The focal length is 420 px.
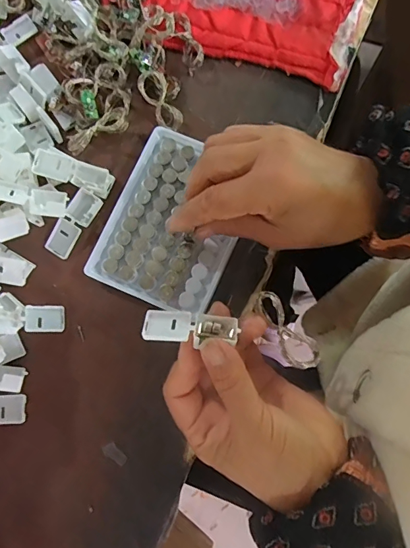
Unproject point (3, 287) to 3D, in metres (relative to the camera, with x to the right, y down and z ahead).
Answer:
(-0.149, 0.010, 0.313)

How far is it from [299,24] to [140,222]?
0.216 meters

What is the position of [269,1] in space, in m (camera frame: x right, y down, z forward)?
(0.055, -0.231, 0.358)

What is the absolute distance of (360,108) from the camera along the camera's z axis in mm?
831

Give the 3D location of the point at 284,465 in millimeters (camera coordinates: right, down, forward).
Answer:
(43, 104, 231)

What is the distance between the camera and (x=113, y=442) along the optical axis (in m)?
0.305

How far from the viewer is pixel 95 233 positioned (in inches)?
13.00

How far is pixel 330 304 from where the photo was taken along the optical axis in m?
0.473

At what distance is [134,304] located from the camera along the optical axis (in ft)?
1.054

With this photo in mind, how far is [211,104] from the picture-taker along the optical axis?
1.148ft

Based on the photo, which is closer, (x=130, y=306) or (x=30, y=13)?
(x=130, y=306)

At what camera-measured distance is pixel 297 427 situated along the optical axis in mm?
242

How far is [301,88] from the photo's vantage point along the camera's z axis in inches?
13.72

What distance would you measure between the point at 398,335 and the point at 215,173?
152 millimetres

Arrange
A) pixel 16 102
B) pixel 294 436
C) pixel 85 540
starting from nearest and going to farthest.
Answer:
pixel 294 436 < pixel 85 540 < pixel 16 102

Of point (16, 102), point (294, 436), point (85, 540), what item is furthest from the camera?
point (16, 102)

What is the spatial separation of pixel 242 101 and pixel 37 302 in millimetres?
230

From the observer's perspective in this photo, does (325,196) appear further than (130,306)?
No

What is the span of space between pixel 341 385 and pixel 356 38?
28.5 centimetres

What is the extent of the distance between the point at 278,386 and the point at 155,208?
0.512 ft

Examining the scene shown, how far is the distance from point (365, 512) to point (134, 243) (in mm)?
223

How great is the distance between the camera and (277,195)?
0.785 feet
